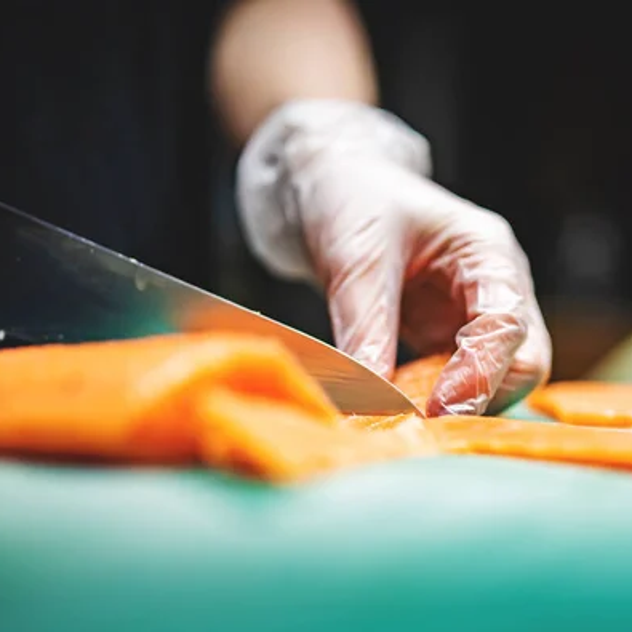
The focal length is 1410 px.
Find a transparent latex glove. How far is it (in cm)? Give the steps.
Position in the image: (394, 252)
Opposite edges: (260, 127), (532, 386)
Size in the image = √((532 − 260)² + (386 − 127)²) = 376 px
Physical size ≈ 13.0 cm
Depth = focal length × physical size ÷ size in the image = 1410 × 13.0 ÷ 376 = 48.8 cm
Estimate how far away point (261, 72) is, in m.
0.62
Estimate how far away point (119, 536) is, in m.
0.31
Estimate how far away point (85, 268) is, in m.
0.43
